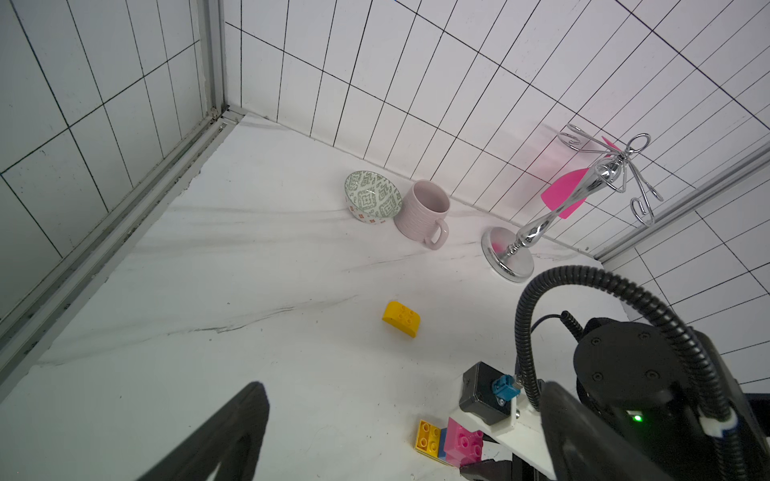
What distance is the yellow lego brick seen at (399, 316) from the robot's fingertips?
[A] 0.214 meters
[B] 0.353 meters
B
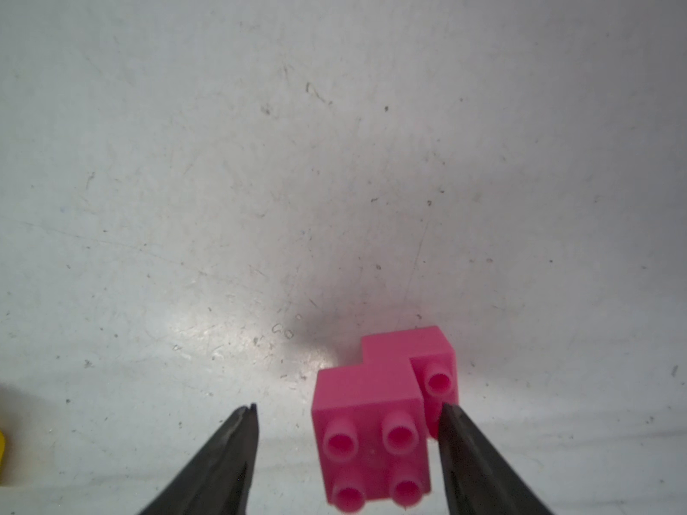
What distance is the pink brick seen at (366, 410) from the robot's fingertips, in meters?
0.021 meters
